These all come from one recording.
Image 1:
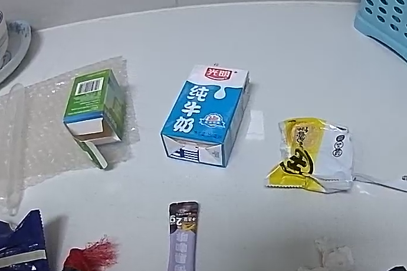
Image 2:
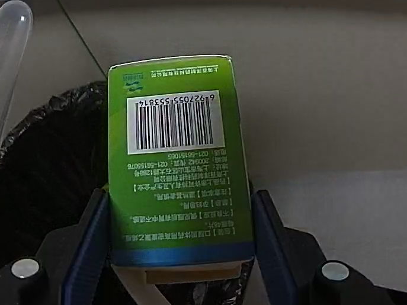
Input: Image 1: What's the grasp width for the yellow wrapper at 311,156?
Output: 7.4cm
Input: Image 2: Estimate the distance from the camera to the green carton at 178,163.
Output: 11.9cm
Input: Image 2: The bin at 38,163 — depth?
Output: 38.6cm
